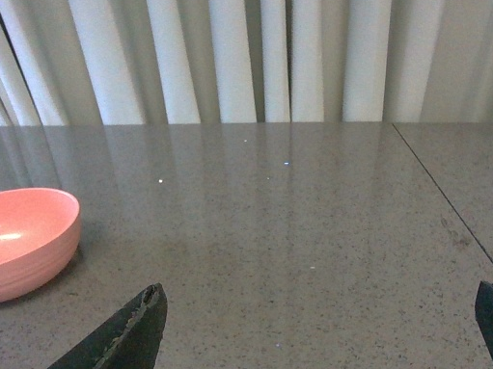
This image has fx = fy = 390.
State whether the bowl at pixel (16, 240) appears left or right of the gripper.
Left

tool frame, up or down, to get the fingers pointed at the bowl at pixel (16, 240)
Down

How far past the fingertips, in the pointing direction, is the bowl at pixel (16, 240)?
0.24 meters

